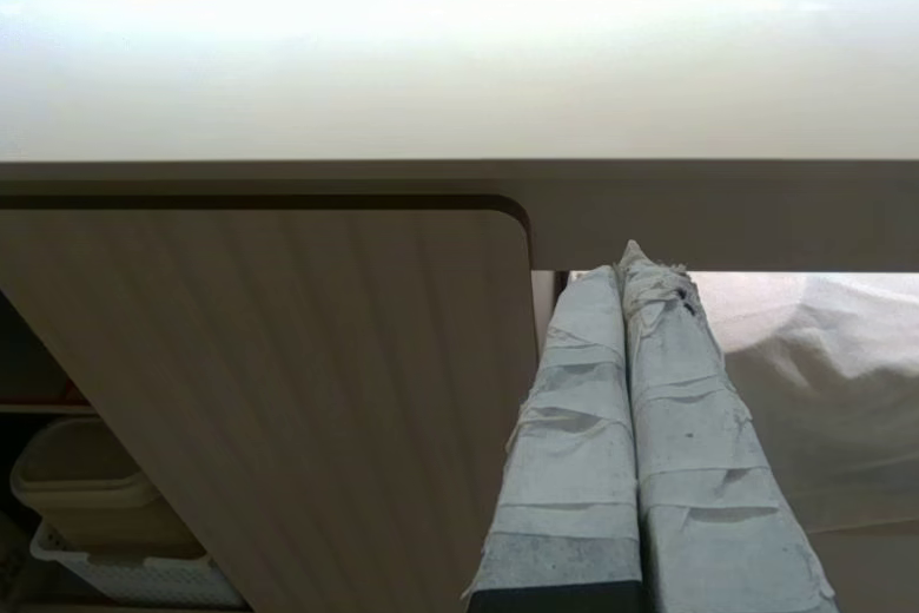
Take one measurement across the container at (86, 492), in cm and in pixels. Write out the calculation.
True size ≈ 20.0 cm
Endpoints: (39, 433), (137, 556)
Size in the image = √((137 - 39)² + (556 - 433)²) = 157 px
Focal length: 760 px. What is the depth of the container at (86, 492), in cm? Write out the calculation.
Depth = focal length × true size / size in the image = 760 × 20.0 / 157 = 96.8 cm
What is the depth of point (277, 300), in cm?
53.7
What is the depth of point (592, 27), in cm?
54.4
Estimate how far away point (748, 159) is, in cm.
42.8
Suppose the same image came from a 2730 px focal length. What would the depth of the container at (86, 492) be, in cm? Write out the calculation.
Depth = focal length × true size / size in the image = 2730 × 20.0 / 157 = 347.8 cm
